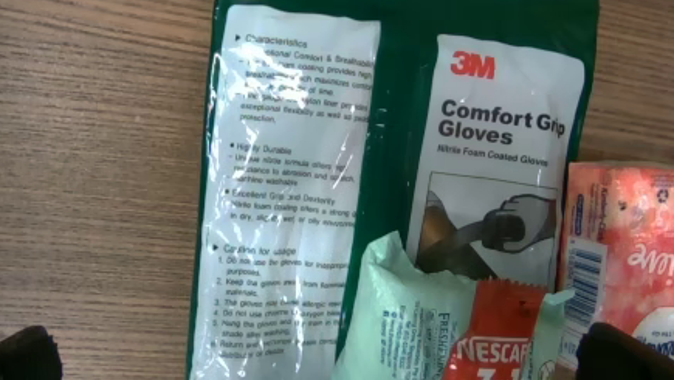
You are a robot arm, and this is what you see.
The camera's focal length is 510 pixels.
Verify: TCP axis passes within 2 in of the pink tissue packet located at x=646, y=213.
nope
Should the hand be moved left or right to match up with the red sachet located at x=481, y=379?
right
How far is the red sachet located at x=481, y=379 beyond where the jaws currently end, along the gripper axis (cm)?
about 2.4 cm
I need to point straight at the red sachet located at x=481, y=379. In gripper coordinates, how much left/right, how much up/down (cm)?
right: 4.3 cm and down: 3.3 cm
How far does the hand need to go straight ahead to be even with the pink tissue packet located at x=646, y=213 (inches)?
about 2.8 in
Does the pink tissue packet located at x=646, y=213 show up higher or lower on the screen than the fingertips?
higher
